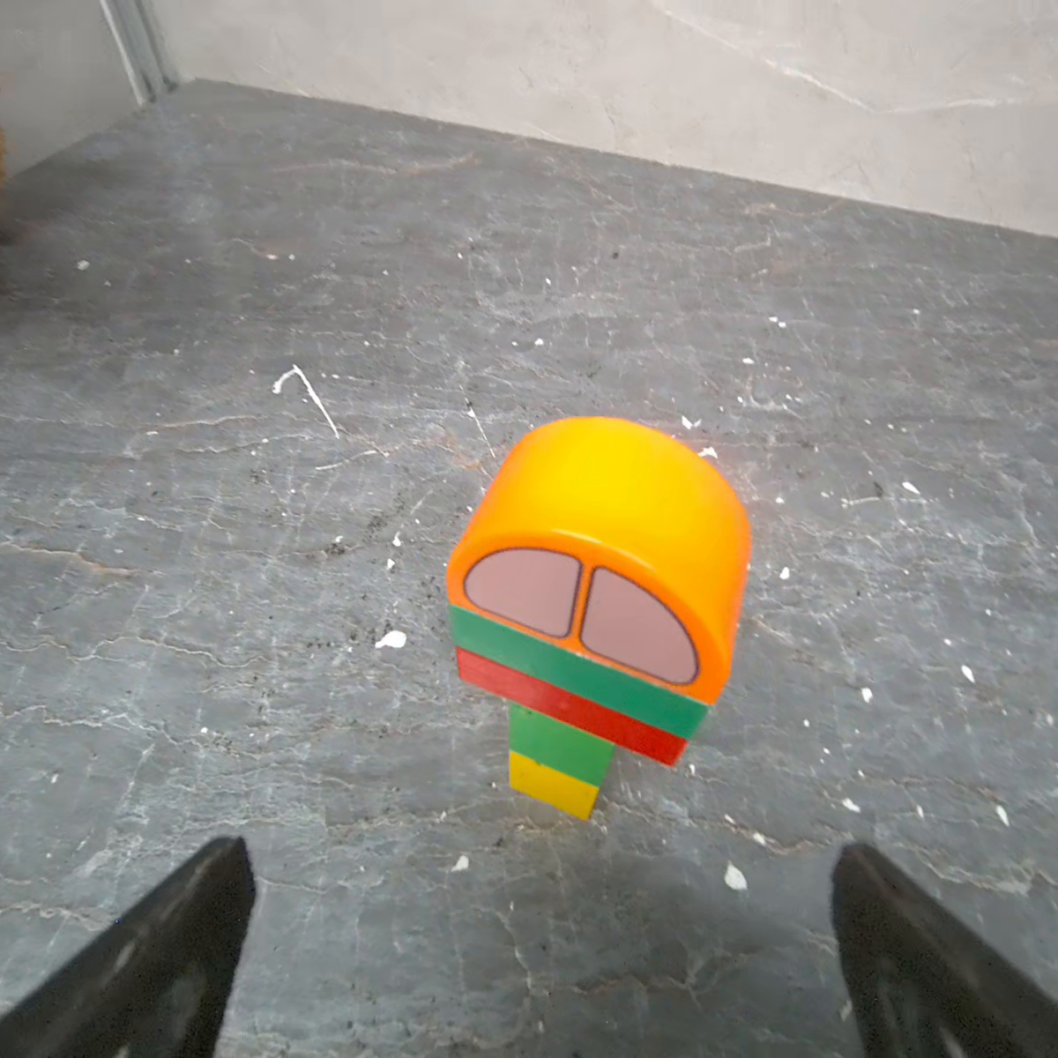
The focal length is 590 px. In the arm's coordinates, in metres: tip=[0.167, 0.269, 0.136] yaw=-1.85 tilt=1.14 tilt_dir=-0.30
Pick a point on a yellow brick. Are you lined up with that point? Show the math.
Yellow brick: at (570, 795)
Spot straight below the gripper: (536, 959)
Offset right in the picture ≈ 0.010 m
Offset up in the picture ≈ 0.044 m
Picture right, in the arm's axes = (cos(yaw), sin(yaw)) = (cos(-1.85), sin(-1.85)) = (-0.276, -0.961)
Picture up, in the arm's axes = (-sin(yaw), cos(yaw)) = (0.961, -0.276)
Move = offset right × picture right + offset up × picture up = 0.010 × (-0.276, -0.961) + 0.044 × (0.961, -0.276) = (0.040, -0.022) m
Target = tip + move = (0.167, 0.269) + (0.040, -0.022) = (0.207, 0.247) m
Distance to move = √(0.040² + (-0.022)²) = 0.046 m
Lined up (within 0.02 m)? 0.046 ≥ 0.02, so no
